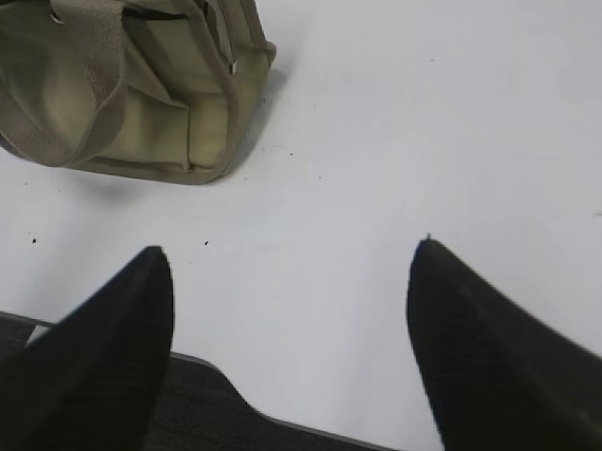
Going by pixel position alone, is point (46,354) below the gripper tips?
yes
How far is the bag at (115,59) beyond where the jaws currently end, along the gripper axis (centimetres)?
23.2
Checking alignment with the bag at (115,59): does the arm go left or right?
left
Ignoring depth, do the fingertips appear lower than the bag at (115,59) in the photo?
yes
